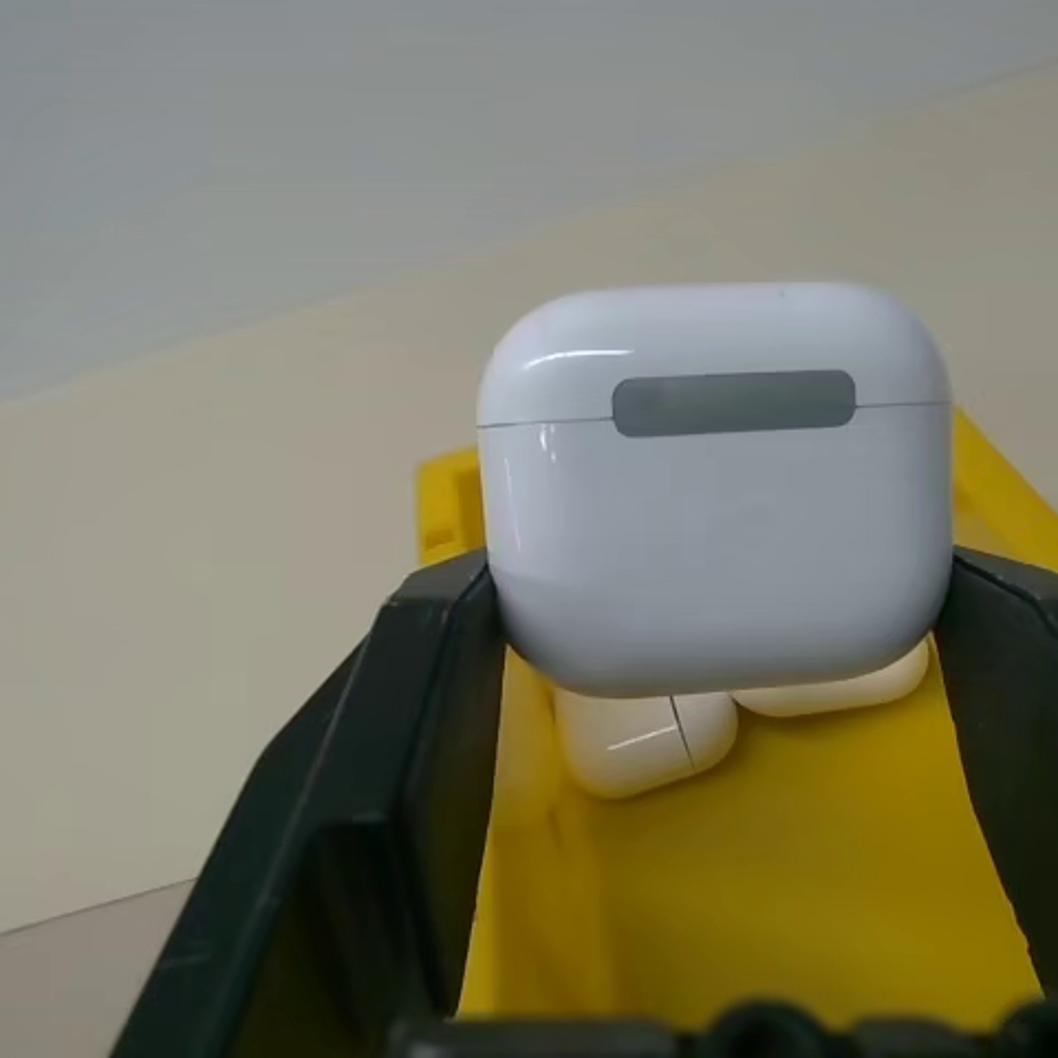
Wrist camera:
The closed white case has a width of 4.7 cm.
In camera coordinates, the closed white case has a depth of 8.6 cm.
